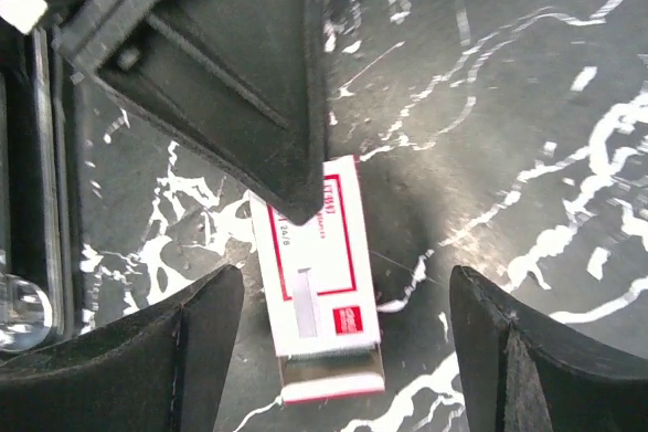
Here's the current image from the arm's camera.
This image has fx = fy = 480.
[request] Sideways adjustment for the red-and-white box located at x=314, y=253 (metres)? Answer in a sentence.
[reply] Laterally, the red-and-white box lies away from the gripper tips by 0.011 meters left.
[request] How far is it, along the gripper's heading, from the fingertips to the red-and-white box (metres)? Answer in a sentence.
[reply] The remaining forward travel before the fingers are even with the red-and-white box is 0.019 meters.
